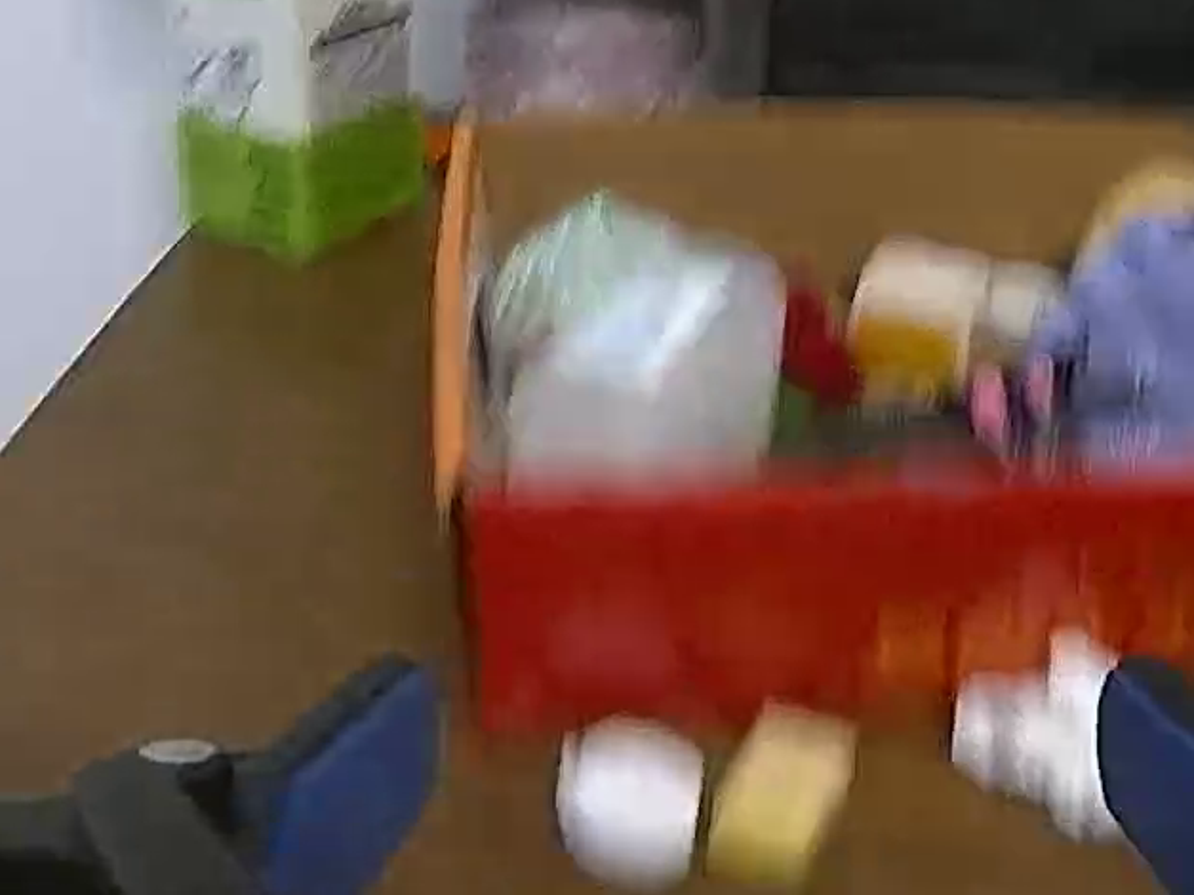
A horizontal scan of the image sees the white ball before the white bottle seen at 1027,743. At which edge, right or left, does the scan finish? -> right
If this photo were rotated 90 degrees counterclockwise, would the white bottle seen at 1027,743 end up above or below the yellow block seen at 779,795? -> above
